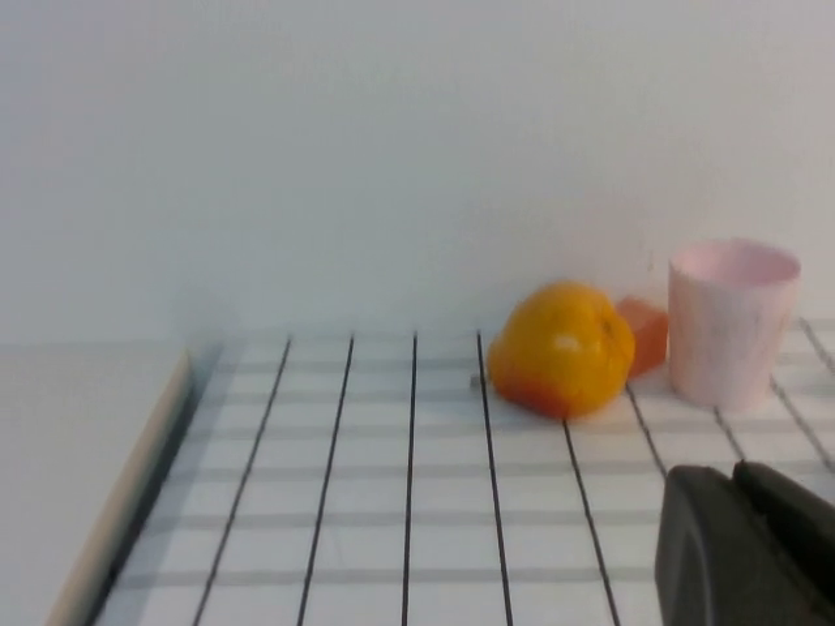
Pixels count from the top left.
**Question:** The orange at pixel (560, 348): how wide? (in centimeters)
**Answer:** 8.2 cm

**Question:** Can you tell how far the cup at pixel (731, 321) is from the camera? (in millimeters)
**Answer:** 482 mm

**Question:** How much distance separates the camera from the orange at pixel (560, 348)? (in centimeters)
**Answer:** 47.5 cm

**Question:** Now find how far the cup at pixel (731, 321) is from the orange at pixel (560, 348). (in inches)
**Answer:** 4.1 in

